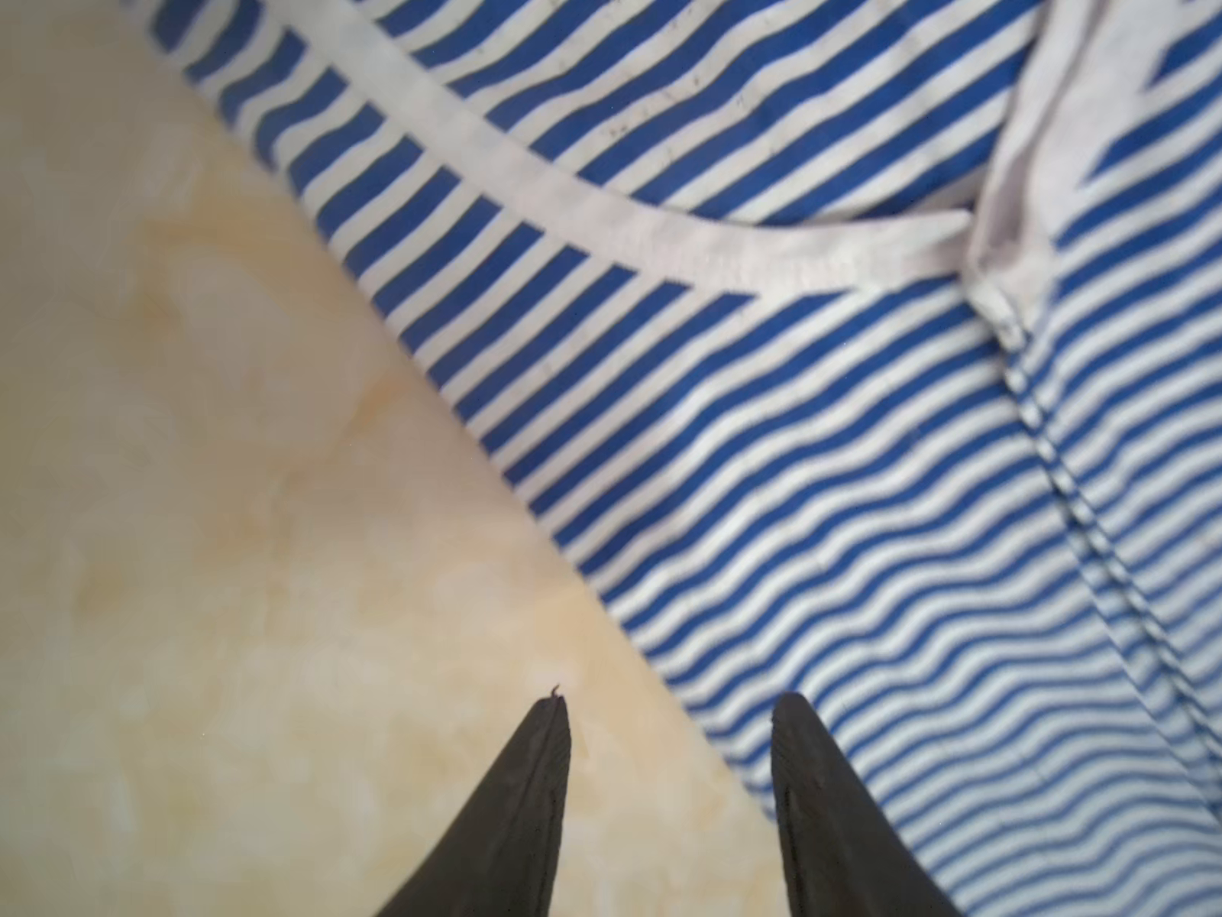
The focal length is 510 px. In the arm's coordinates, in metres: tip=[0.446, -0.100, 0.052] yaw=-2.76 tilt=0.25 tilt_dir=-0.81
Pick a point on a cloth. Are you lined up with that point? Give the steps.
Cloth: pixel (893, 313)
Where the gripper would land: (674, 601)
Offset right in the picture ≈ 0.050 m
Offset up in the picture ≈ 0.071 m
Picture right, in the arm's axes = (cos(yaw), sin(yaw)) = (cos(-2.76), sin(-2.76)) = (-0.928, -0.372)
Picture up, in the arm's axes = (-sin(yaw), cos(yaw)) = (0.372, -0.928)
Move = offset right * picture right + offset up * picture up = 0.050 * (-0.928, -0.372) + 0.071 * (0.372, -0.928) = (-0.020, -0.084) m
Goal = tip + move = (0.446, -0.100) + (-0.020, -0.084) = (0.426, -0.184) m
Length of the move = sqrt((-0.020)^2 + (-0.084)^2) = 0.086 m
Lined up (within 0.02 m)? 0.086 >= 0.02, so no
